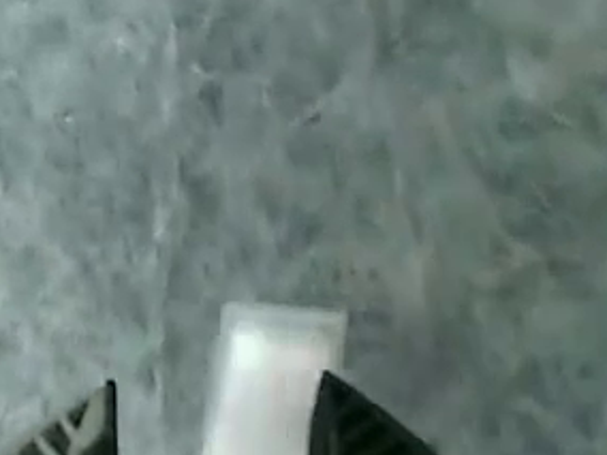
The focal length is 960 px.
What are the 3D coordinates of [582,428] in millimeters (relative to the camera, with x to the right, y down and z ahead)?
(39, 28, 138)

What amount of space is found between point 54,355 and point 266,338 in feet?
0.111

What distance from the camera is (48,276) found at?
14.6cm

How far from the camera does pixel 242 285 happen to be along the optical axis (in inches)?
5.58

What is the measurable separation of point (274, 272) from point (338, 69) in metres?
0.030

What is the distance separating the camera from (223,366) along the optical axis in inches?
5.55

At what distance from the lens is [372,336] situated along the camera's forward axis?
5.51 inches

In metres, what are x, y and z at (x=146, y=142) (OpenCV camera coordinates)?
(-0.023, -0.013, 0.144)

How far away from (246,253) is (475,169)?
0.113 feet

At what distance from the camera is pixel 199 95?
143mm

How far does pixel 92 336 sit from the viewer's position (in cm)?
14.4

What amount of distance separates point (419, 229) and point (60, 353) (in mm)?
57

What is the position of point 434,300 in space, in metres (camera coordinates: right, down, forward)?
(0.019, 0.010, 0.139)

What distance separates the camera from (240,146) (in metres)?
0.142

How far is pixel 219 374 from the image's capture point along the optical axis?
0.141m

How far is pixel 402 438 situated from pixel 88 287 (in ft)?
0.178

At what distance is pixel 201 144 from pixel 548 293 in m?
0.054

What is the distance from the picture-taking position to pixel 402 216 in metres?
0.139
